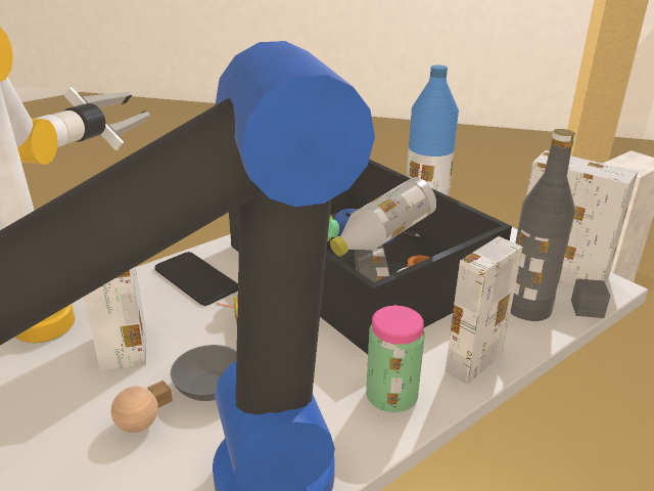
In camera coordinates, the bottle near (545, 233) has a depth of 932 millimeters.
For the ball near (134, 409) versus the block near (590, 298), closer to the camera is the ball.
When the jar near (394, 358) and the spot at pixel (319, 461) are compared by distance to the camera, the closer is the spot at pixel (319, 461).
Comparing the spot at pixel (562, 135) and the spot at pixel (301, 355), the more distant object is the spot at pixel (562, 135).
Between the spot at pixel (347, 416) and the spot at pixel (575, 183), the one that lies farther from the camera is the spot at pixel (575, 183).
The camera is separated from the spot at pixel (180, 275) by 1100 millimeters.
distance from the bottle near (545, 233) to the jar near (394, 358) is roughly 321 millimeters
The depth of the spot at pixel (159, 273) is 1116 millimeters.
